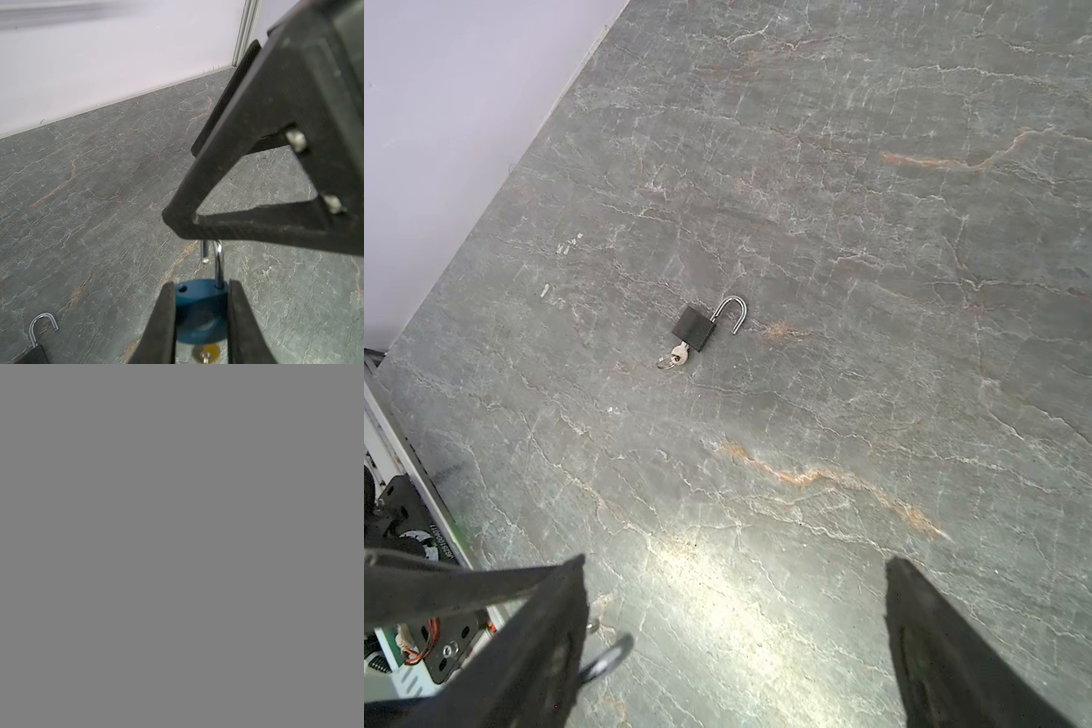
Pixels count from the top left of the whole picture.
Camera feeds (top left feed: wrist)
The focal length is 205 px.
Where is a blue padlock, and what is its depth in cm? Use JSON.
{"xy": [198, 315], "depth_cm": 7.5}
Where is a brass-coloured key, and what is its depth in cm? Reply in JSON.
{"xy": [210, 349], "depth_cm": 6.0}
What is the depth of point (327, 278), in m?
0.33
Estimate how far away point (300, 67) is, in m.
0.04
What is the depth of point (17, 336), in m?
0.25
